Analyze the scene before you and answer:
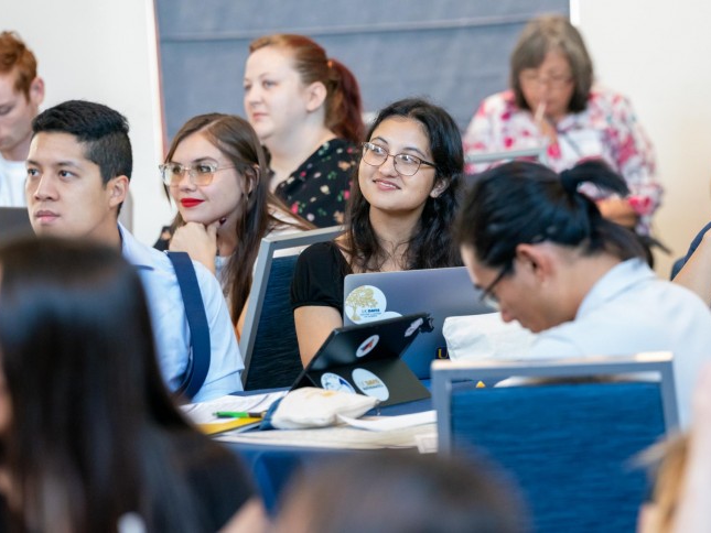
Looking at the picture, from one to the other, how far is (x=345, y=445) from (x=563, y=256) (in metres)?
0.53

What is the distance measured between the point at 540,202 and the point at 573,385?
2.44ft

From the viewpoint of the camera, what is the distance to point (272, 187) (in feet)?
29.3

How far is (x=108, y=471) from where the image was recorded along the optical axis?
2.57 metres

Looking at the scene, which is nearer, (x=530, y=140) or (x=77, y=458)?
(x=77, y=458)

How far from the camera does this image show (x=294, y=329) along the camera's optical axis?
6.81 m

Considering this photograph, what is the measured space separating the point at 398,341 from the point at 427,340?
46cm

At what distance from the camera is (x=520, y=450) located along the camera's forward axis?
3.30 meters

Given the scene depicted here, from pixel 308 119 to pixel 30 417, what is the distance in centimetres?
649

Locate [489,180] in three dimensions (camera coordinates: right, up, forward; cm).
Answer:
(23, 15, 405)

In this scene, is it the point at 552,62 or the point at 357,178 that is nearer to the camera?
the point at 357,178

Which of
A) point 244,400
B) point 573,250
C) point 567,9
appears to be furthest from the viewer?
point 567,9

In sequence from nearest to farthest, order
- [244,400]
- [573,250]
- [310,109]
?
1. [573,250]
2. [244,400]
3. [310,109]

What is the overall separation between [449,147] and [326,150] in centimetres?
207

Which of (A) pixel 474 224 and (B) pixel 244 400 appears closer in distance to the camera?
(A) pixel 474 224

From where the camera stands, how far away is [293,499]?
1823mm

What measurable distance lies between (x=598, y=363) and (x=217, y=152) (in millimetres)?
4328

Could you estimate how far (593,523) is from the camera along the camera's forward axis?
332 centimetres

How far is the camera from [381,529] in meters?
1.64

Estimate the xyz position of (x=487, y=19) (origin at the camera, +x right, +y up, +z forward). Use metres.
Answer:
(0.63, 1.18, 11.18)

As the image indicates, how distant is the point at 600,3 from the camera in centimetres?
1098

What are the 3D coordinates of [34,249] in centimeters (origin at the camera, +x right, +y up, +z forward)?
(-36, 2, 260)

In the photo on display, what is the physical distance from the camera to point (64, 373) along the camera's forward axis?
8.27 ft
